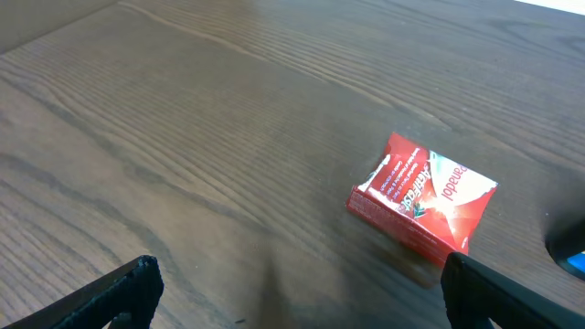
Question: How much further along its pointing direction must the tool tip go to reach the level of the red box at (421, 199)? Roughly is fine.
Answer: 100 millimeters

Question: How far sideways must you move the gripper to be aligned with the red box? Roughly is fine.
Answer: 87 millimeters right

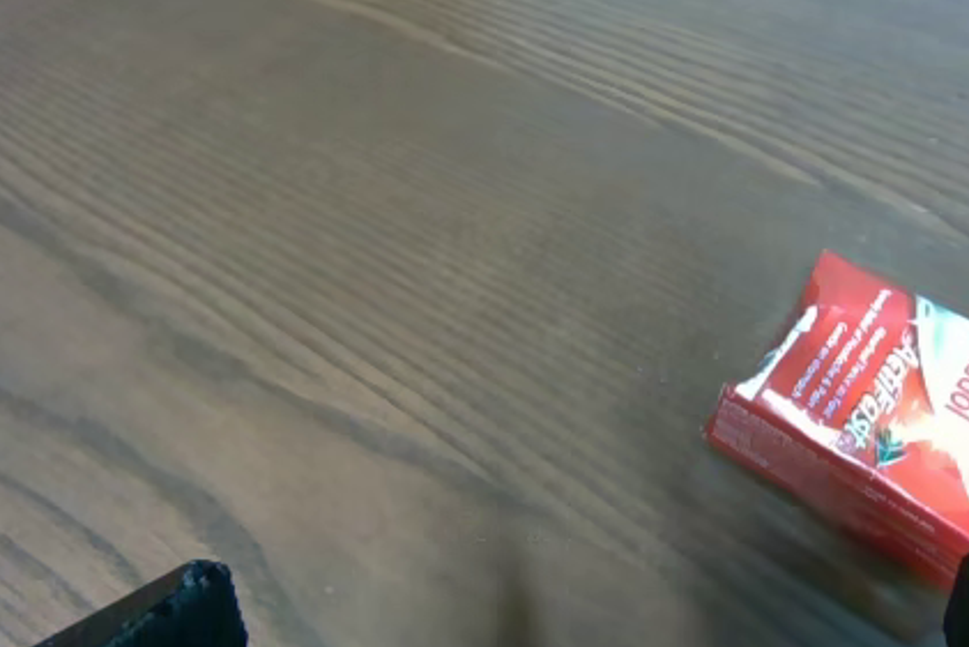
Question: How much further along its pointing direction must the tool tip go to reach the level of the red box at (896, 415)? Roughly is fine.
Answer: 101 millimeters

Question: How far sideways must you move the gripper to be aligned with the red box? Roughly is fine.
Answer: 88 millimeters right

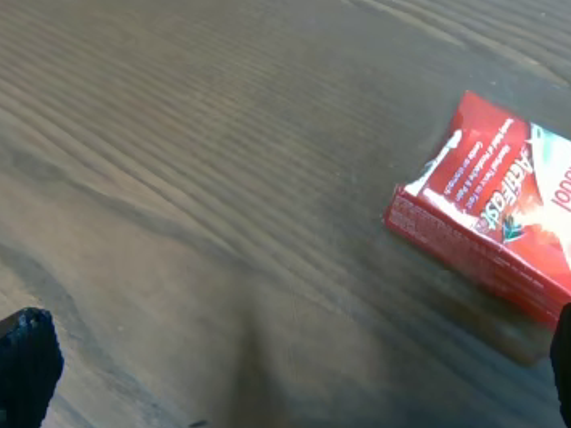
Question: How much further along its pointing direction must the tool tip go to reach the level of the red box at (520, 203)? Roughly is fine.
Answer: 103 millimeters

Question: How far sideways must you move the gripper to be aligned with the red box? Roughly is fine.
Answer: 89 millimeters right

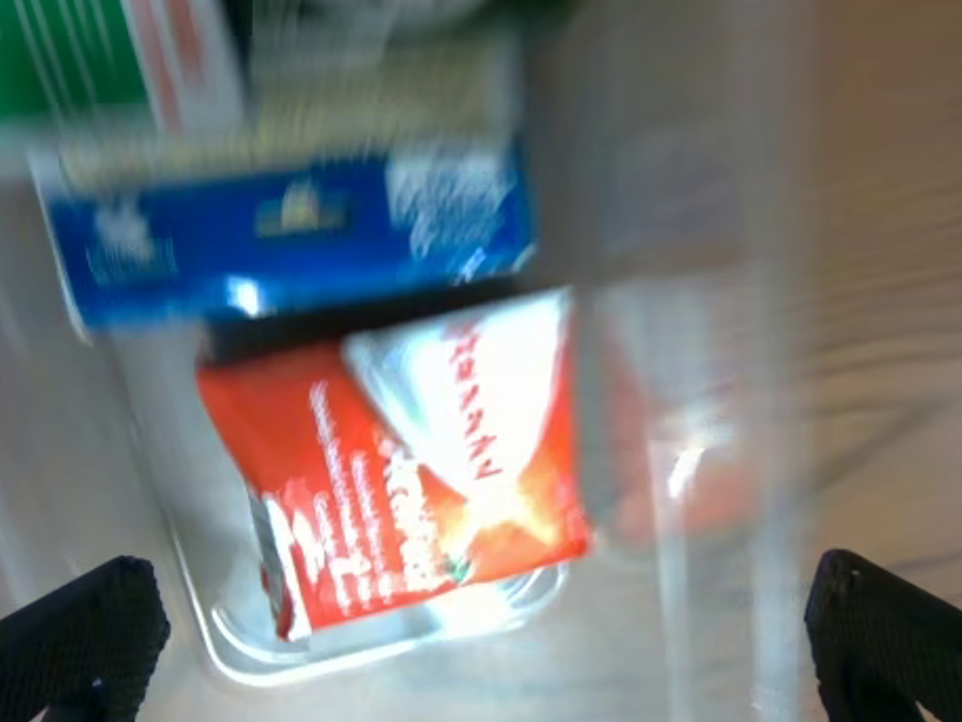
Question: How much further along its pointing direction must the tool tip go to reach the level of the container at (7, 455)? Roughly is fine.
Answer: 76 millimeters

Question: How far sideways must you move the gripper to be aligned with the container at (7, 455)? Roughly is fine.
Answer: 120 millimeters left

